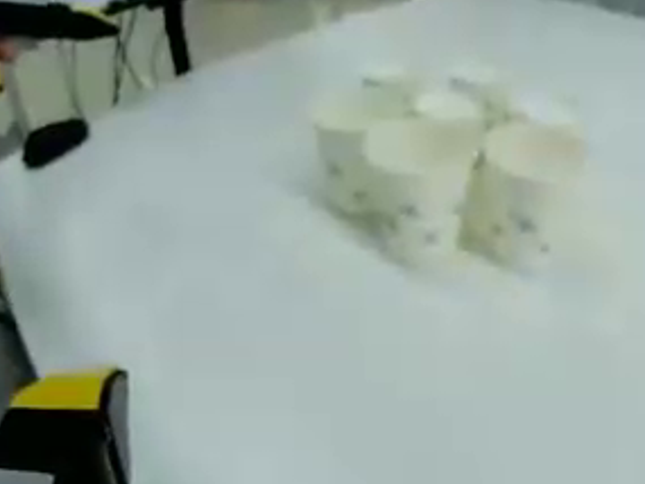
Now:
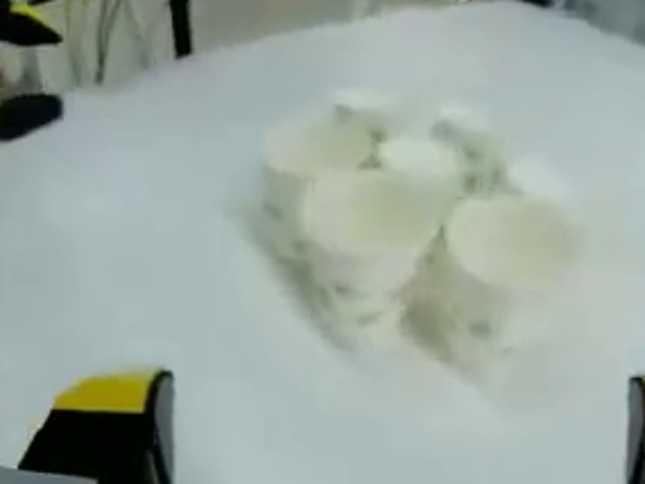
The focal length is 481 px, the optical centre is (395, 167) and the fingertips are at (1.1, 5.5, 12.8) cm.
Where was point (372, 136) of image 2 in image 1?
[402, 97]
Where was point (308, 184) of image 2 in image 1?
[363, 133]
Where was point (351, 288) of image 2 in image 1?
[417, 208]
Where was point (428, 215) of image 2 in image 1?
[467, 145]
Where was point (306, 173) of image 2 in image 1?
[357, 127]
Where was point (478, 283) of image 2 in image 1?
[520, 181]
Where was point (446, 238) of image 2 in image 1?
[486, 157]
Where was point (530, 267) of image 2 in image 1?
[557, 168]
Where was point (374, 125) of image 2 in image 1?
[400, 90]
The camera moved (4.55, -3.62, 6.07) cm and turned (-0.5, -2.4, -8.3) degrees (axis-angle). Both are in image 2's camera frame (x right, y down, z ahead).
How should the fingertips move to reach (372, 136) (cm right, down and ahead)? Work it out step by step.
In image 1: (402, 97)
Lens distortion: small
With the camera's turn undone = (402, 97) rotated by (0.5, 2.4, 8.3) degrees = (433, 96)
Parallax in x = 433 - 372 = 61 px
Pixels from centre = 433 - 395 = 38 px
Depth = (focal length · move right - pixels from centre · move ahead) / parallax = (481 · 4.55 - 38 · 6.07) / 61 = (2188.55 - 230.66) / 61 = 1957.89 / 61 = 32.1 cm
Right of the camera = (x - centre x) · depth / focal length = (372 - 395) · 32.1 / 481 = -1.5 cm
Down from the camera = (y - centre y) · depth / focal length = (136 - 167) · 32.1 / 481 = -2.1 cm
Offset = (right, down, depth) - fingertips = (-1.5, -2.1, 32.1) - (1.1, 5.5, 12.8) = (-2.6, -7.6, 19.3) cm
Between the fingers? no
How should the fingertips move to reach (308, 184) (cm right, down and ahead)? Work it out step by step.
In image 1: (363, 133)
Lens distortion: small
With the camera's turn undone = (363, 133) rotated by (0.5, 2.4, 8.3) degrees = (389, 126)
Parallax in x = 389 - 308 = 81 px
Pixels from centre = 389 - 395 = -6 px
Depth = (focal length · move right - pixels from centre · move ahead) / parallax = (481 · 4.55 - (-6) · 6.07) / 81 = (2188.55 - (-36.42)) / 81 = 2224.97 / 81 = 27.5 cm
Right of the camera = (x - centre x) · depth / focal length = (308 - 395) · 27.5 / 481 = -5.0 cm
Down from the camera = (y - centre y) · depth / focal length = (184 - 167) · 27.5 / 481 = 1.0 cm
Offset = (right, down, depth) - fingertips = (-5.0, 1.0, 27.5) - (1.1, 5.5, 12.8) = (-6.1, -4.5, 14.7) cm
Between the fingers? no
